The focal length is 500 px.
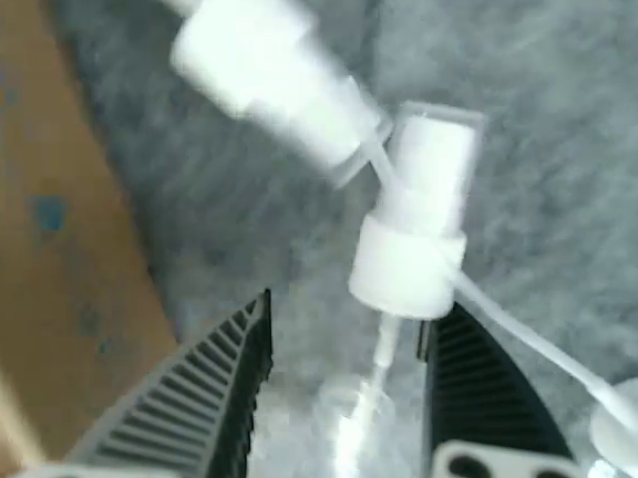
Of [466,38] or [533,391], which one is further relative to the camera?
[466,38]

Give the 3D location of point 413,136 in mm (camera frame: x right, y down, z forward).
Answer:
(19, -21, 102)

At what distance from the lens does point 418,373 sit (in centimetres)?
14.9

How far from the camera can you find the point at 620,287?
131 millimetres

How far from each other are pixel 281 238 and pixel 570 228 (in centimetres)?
7.7

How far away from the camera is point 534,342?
5.39 inches

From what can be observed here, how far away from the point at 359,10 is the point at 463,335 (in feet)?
0.262

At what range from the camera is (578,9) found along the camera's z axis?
0.368 feet

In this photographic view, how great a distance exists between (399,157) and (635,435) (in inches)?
3.96

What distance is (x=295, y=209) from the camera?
14.0cm

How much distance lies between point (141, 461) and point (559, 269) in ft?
0.361

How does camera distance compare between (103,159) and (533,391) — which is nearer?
(533,391)

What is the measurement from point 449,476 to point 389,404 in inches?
3.26

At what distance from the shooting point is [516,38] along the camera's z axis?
0.381 feet

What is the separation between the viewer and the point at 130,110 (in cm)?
13.9

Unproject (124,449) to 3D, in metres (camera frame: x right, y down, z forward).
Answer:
(-0.032, 0.034, 0.081)

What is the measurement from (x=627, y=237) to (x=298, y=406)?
106 millimetres

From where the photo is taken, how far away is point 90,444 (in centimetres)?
8.2

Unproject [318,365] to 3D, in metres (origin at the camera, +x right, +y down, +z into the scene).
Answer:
(0.000, 0.039, 0.154)

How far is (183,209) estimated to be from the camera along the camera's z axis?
0.479 feet

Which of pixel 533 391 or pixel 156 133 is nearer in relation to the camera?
pixel 533 391
